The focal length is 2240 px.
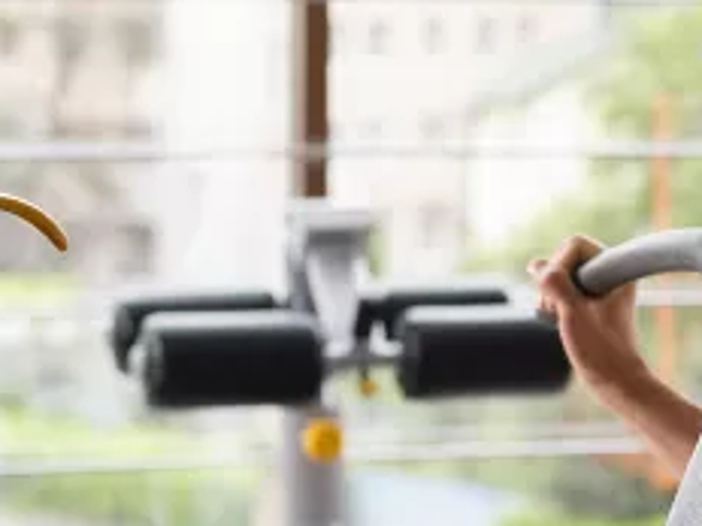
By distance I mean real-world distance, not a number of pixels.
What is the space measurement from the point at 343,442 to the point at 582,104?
8.39ft

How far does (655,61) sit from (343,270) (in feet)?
8.41

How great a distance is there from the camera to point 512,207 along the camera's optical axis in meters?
4.97

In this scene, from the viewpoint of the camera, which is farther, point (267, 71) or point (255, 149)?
point (267, 71)

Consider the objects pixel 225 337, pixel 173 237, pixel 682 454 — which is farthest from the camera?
pixel 173 237

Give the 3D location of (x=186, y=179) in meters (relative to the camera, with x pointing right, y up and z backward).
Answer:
(-0.34, 0.17, -4.73)

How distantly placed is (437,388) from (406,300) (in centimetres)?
18

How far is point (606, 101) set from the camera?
5.18 m

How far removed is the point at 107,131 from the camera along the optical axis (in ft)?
16.1

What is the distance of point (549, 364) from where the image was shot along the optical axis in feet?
8.28

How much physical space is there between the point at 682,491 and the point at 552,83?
3744 mm

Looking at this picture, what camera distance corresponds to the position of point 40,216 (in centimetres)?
138

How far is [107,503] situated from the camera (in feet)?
17.6

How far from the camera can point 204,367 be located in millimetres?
2434

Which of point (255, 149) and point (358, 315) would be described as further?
point (255, 149)

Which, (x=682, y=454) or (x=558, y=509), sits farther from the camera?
(x=558, y=509)

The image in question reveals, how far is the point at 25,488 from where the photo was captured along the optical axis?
5.24 m

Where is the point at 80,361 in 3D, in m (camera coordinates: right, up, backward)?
(-0.59, -0.21, -4.94)

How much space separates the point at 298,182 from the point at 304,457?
95 cm

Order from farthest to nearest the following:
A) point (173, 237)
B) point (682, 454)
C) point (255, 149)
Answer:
point (173, 237), point (255, 149), point (682, 454)

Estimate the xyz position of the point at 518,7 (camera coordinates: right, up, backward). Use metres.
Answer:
(0.38, 0.58, -5.10)

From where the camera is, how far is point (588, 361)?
1.72 m

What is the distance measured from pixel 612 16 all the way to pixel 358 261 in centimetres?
251
